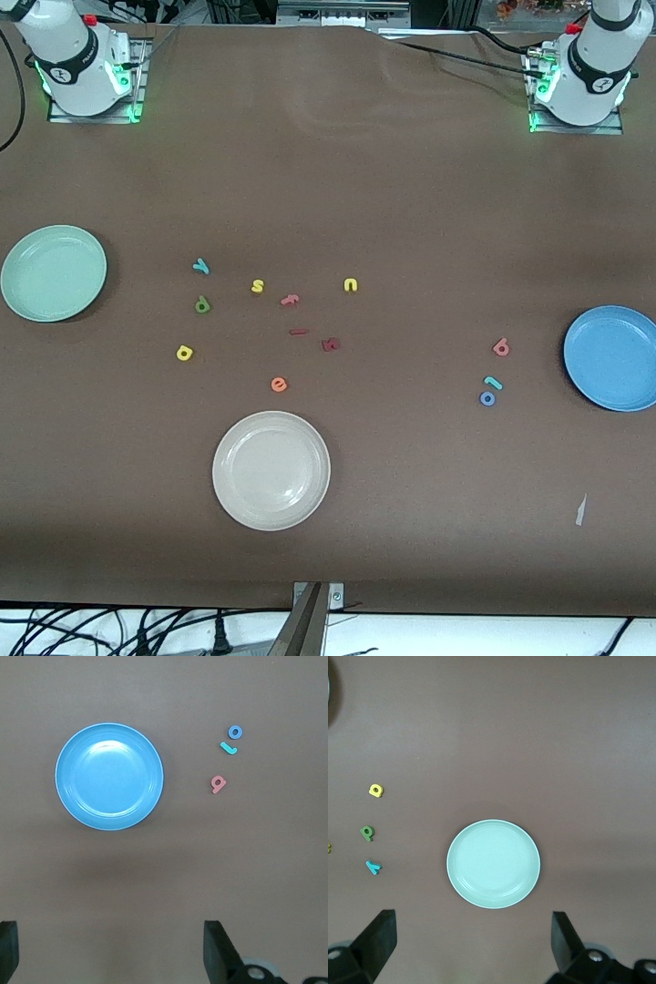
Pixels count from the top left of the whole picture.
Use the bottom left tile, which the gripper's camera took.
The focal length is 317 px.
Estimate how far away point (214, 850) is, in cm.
63.3
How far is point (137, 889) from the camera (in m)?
0.644
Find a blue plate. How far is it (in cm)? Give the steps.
Pixel: (108, 775)
Edge pixels: (54, 777), (164, 777)
Size in the image = 164 - 54 = 110 px
Real size ≈ 20.0 cm
Distance from the camera = focal length * real size / size in the image = 317 * 20.0 / 110 = 57.6 cm
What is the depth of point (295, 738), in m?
0.595
